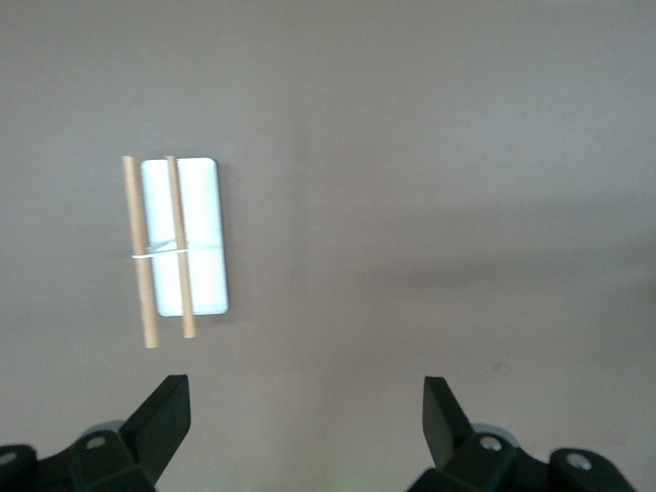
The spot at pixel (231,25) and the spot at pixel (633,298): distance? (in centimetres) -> 78.5 centimetres.
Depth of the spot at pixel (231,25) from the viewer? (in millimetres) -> 571 millimetres.
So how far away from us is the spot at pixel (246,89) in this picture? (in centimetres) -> 58.6 centimetres.
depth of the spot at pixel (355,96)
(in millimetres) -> 596 millimetres.
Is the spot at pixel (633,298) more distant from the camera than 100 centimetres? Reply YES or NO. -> NO.
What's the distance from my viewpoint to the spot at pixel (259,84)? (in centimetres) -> 58.5 centimetres.
